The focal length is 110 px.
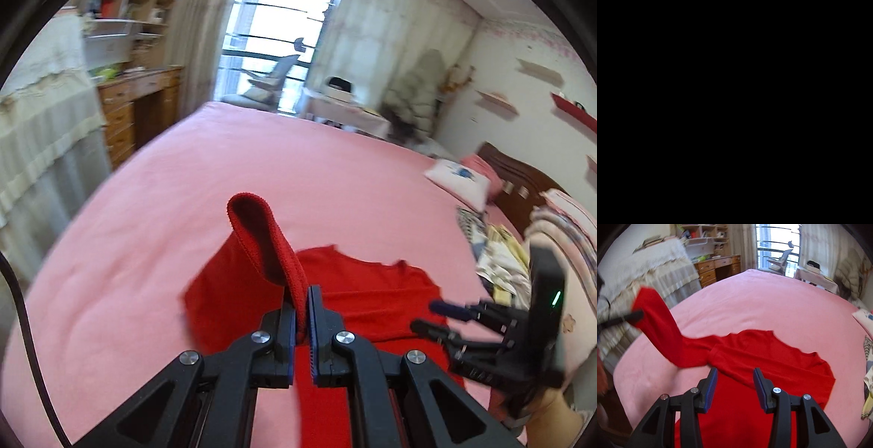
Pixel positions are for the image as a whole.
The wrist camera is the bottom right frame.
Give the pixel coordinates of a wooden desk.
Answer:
(719, 269)

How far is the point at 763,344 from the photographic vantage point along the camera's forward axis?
353mm

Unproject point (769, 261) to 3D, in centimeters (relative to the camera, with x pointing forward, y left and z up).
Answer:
(122.1, -52.9, 124.4)

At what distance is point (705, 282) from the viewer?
1.35m

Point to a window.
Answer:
[776, 246]

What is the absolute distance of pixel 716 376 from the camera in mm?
113

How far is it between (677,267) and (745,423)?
52.92 inches

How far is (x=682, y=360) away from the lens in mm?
317

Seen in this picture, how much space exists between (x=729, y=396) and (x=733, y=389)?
2.1cm

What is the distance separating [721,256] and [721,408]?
95.55 inches

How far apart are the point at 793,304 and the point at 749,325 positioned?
0.34 m

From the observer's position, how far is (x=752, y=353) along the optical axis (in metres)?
0.33

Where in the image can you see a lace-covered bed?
[657, 269]

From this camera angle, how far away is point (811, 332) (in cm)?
38.0

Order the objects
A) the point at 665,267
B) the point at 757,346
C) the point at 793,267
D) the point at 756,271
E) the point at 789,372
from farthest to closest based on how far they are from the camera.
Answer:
the point at 793,267, the point at 756,271, the point at 665,267, the point at 757,346, the point at 789,372

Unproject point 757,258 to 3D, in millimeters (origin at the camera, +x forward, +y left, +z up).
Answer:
(1699, -460, 1793)

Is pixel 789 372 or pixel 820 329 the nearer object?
pixel 789 372

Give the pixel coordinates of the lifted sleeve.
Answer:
(655,320)

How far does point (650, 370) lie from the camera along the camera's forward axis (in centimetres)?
28.8

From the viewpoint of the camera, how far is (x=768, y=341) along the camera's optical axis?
14.06 inches

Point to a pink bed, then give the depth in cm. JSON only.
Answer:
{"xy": [769, 301], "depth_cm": 54.4}

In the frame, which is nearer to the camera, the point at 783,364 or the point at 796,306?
the point at 783,364
